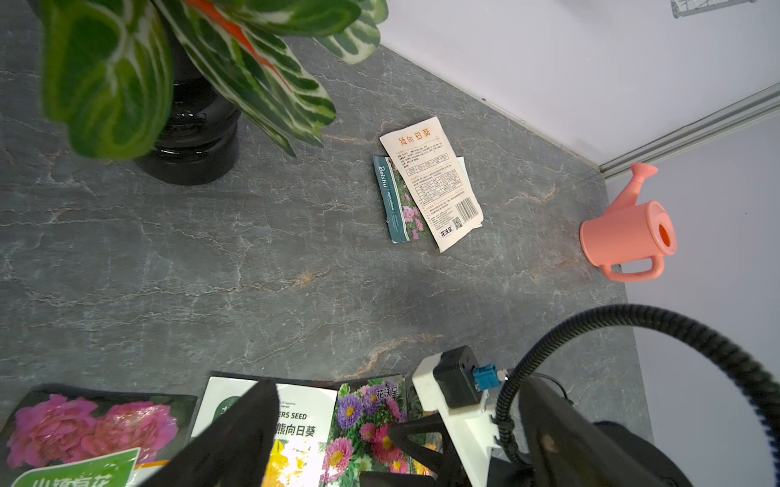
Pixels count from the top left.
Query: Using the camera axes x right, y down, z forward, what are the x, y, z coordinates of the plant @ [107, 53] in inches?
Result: (-2.8, -1.7, 2.7)
